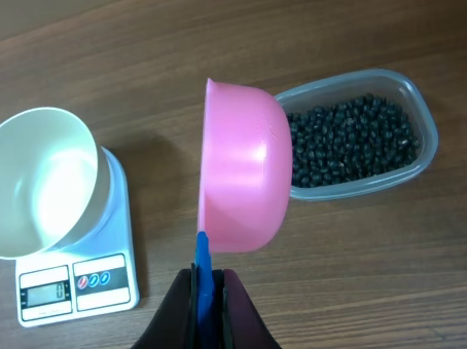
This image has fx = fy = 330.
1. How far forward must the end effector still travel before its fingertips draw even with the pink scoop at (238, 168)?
2.7 centimetres
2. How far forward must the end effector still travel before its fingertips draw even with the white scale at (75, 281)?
22.3 centimetres
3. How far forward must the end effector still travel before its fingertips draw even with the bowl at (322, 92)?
27.9 centimetres
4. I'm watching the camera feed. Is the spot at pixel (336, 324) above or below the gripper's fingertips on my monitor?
below
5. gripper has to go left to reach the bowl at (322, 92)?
no
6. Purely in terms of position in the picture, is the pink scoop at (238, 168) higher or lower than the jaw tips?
higher
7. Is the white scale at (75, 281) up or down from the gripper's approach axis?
down
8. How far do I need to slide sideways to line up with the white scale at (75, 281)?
left 15.7 centimetres
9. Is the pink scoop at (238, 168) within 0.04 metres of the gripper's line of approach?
yes
